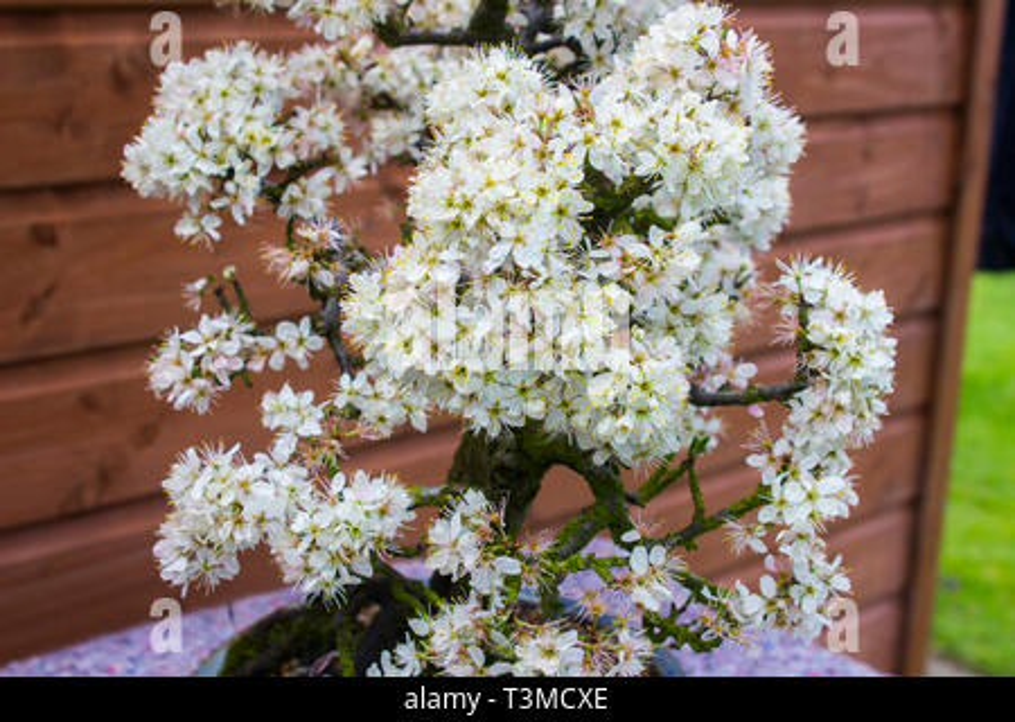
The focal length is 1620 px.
**Need depth of the flower cluster located at (819, 443) from the camera. Write numbers in words.**
five hundred fifty-six millimetres

**Need depth of the tree branch located at (747, 393) from the camera. Write numbers in words.**
five hundred ninety millimetres

**Give me the longest visible dimension of the flower cluster located at (819, 443). Write numbers in words.**
one hundred twenty-one millimetres

**What's the grasp width for the tree branch located at (747, 393)? Write numbers in words.**
six millimetres

**What distance is there between the tree branch located at (747, 393) and the flower cluster located at (819, 443)? Write numbers in words.**
forty-three millimetres

